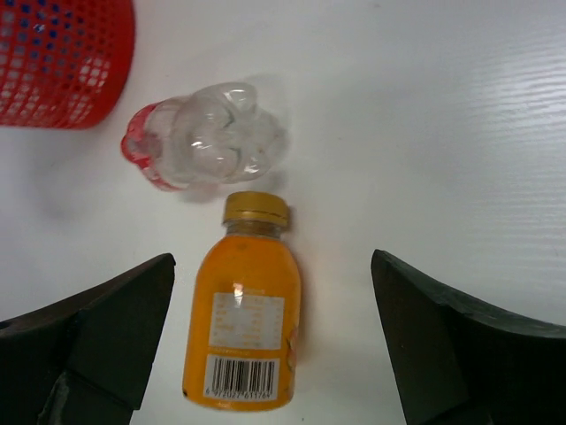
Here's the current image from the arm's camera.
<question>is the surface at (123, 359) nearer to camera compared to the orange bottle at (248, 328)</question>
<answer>Yes.</answer>
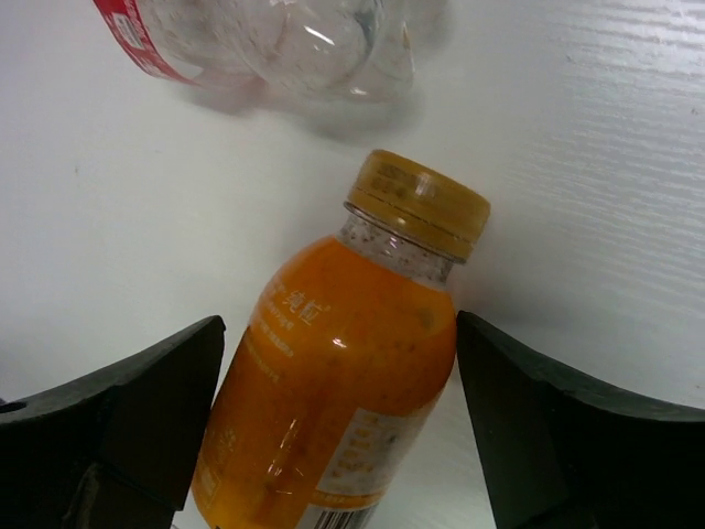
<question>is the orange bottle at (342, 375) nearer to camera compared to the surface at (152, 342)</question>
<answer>Yes.</answer>
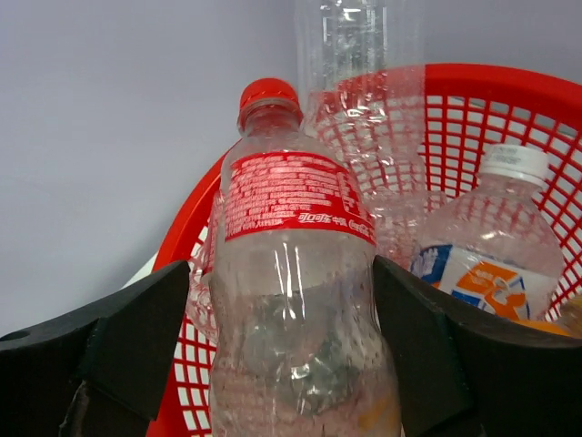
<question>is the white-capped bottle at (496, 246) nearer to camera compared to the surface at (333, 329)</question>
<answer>No.</answer>
